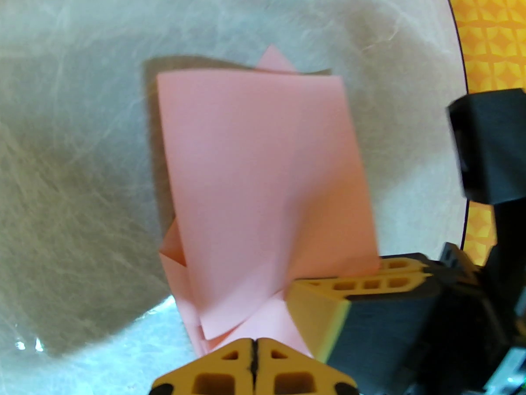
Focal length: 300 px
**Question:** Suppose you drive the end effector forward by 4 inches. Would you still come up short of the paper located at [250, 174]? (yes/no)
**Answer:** no

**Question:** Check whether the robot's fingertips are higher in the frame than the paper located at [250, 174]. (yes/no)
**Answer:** No.

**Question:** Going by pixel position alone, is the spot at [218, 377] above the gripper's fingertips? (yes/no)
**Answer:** No.

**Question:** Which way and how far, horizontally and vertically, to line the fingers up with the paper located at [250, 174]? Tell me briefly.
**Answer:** Correction is 0.4 inches to the right and 1.5 inches up.

